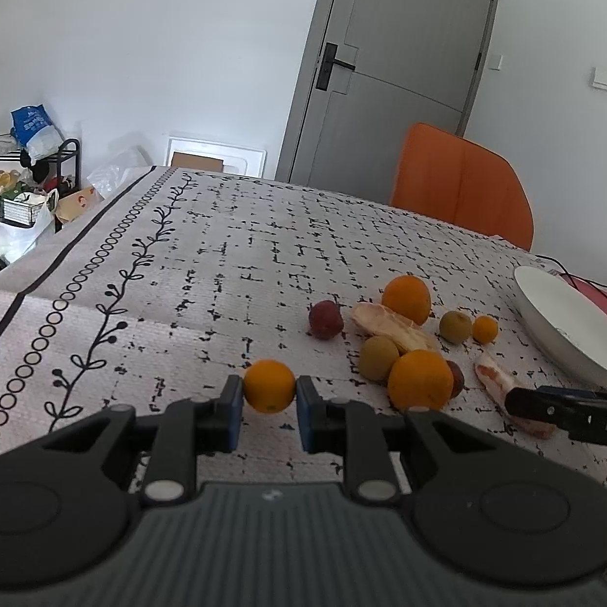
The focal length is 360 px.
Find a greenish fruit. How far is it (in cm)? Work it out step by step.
Pixel: (379, 354)
Edges: (365, 378), (388, 338)
Size in pixels = √((388 - 365)² + (378 - 338)²) = 46 px
True size ≈ 2.8 cm
Distance = focal length · true size / size in pixels = 360 · 2.8 / 46 = 21.9 cm
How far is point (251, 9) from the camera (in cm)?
124.7
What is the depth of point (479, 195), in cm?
81.5
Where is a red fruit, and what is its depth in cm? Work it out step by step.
Pixel: (327, 323)
Edges: (319, 303), (330, 338)
Size in pixels = √((330 - 319)² + (338 - 303)²) = 37 px
True size ≈ 2.5 cm
Distance = focal length · true size / size in pixels = 360 · 2.5 / 37 = 24.3 cm
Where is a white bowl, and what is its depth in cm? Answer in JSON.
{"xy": [561, 319], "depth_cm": 34.8}
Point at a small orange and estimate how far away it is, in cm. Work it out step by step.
Pixel: (268, 383)
Edges: (269, 360), (269, 413)
Size in pixels = 413 - 360 = 53 px
True size ≈ 2.3 cm
Distance = focal length · true size / size in pixels = 360 · 2.3 / 53 = 15.6 cm
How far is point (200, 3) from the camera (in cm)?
121.3
